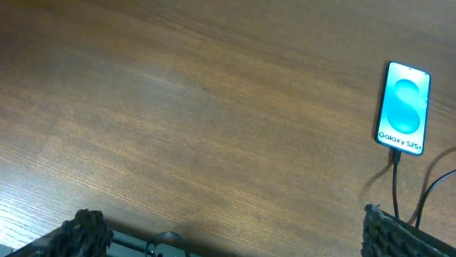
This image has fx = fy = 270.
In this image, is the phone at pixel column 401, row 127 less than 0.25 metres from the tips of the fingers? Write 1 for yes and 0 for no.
0
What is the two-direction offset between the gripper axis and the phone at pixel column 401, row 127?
right 0.261 metres / down 0.116 metres
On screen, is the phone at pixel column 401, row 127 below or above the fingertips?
above
